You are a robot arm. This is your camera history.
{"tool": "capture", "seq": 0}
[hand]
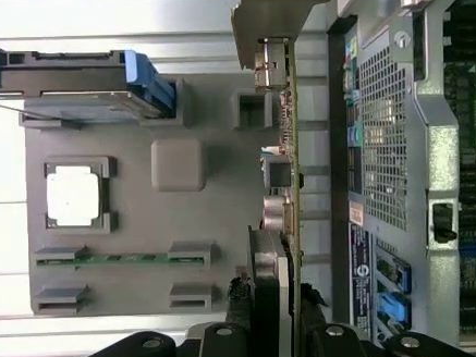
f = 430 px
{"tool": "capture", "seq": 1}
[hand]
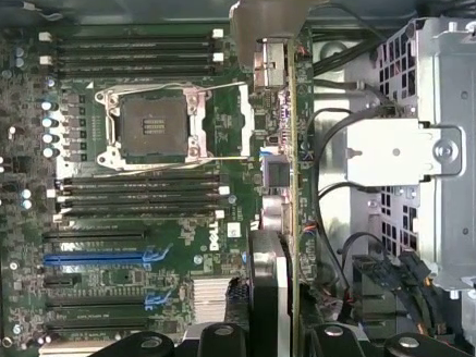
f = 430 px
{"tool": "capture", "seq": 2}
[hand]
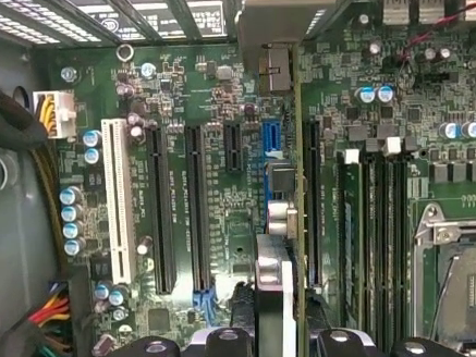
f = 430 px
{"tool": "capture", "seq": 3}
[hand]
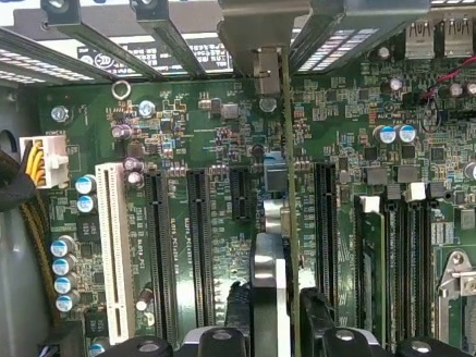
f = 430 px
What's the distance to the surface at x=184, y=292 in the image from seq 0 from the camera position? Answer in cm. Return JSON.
{"result_cm": 36.5}
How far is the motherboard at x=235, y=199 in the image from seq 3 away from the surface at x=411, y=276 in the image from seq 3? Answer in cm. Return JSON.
{"result_cm": 9.7}
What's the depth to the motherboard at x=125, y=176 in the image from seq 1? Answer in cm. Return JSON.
{"result_cm": 38.6}
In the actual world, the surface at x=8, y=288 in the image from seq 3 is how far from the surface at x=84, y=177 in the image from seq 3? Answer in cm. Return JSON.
{"result_cm": 5.8}
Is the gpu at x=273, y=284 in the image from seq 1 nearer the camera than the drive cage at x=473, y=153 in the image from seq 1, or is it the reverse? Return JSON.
{"result": "gpu"}
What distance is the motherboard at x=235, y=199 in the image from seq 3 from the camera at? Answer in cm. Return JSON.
{"result_cm": 20.9}
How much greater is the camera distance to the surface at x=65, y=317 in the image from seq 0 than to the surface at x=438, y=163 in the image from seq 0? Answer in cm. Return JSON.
{"result_cm": 18.1}
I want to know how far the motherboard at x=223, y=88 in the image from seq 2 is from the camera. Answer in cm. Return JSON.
{"result_cm": 22.7}
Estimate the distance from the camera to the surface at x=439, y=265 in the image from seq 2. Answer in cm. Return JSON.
{"result_cm": 23.6}
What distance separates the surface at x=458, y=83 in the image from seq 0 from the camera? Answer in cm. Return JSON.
{"result_cm": 35.3}
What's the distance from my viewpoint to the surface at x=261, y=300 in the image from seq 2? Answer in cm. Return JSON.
{"result_cm": 12.9}
